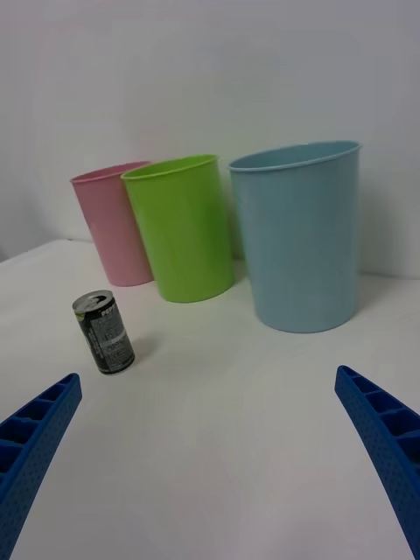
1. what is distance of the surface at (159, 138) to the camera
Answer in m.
0.701 m from the camera.
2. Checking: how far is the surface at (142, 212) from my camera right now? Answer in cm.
Around 54.8 cm.
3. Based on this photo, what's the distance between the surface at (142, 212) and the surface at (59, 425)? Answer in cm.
Around 46.0 cm, point to point.
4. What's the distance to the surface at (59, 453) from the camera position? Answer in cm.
It's about 35.6 cm away.
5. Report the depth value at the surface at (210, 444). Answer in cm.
33.4 cm from the camera.
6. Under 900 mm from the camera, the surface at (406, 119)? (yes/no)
yes
